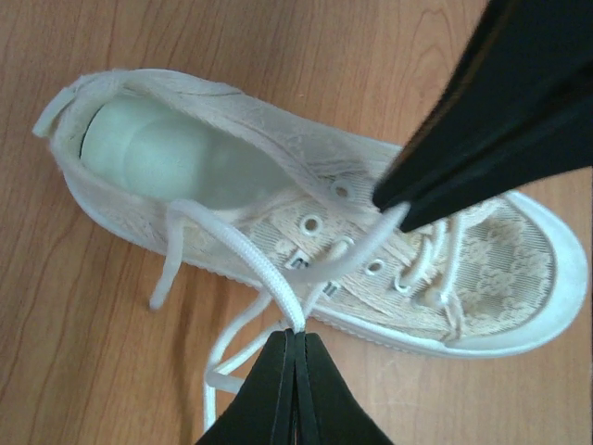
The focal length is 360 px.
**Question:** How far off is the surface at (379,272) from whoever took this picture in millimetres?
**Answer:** 147

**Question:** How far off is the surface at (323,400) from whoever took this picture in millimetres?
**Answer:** 62

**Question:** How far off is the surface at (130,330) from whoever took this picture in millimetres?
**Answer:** 176

